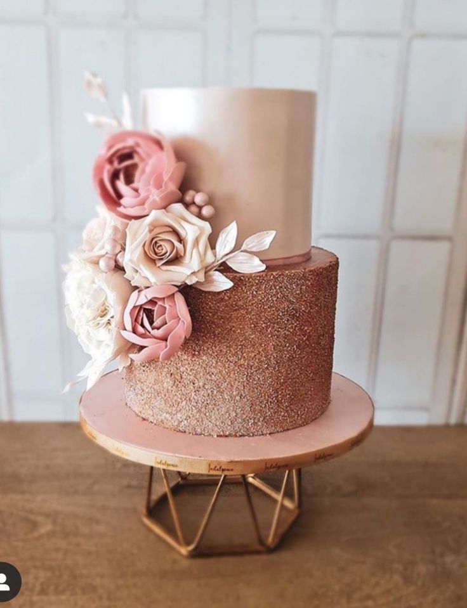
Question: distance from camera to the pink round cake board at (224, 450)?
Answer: 874 millimeters

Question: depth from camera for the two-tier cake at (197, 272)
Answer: 840 millimeters

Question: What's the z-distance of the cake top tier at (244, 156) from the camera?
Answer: 856 millimeters

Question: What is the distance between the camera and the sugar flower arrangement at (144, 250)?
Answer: 829 millimeters

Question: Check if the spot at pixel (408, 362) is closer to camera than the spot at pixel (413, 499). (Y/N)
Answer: N

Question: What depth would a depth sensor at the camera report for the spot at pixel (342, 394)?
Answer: 1008 millimeters

